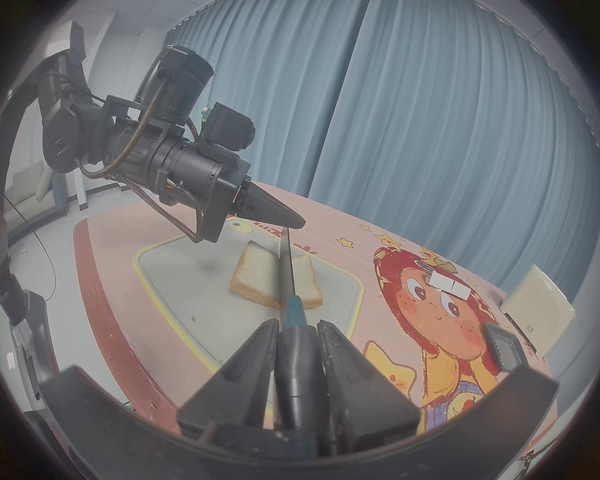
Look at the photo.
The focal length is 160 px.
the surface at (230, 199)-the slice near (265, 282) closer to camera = surface at (230, 199)
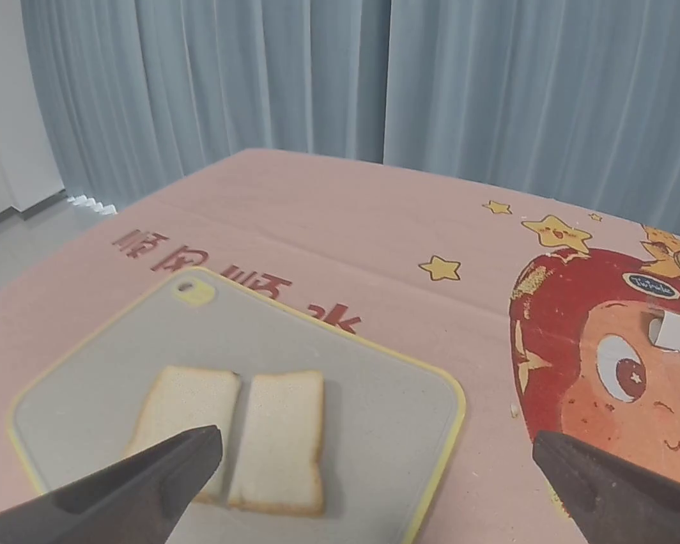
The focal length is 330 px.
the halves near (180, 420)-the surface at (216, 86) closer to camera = halves near (180, 420)
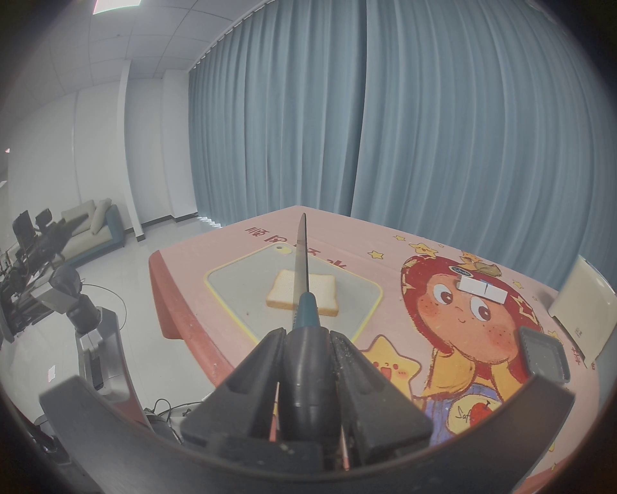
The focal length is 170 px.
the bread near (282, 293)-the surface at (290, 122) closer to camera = bread near (282, 293)
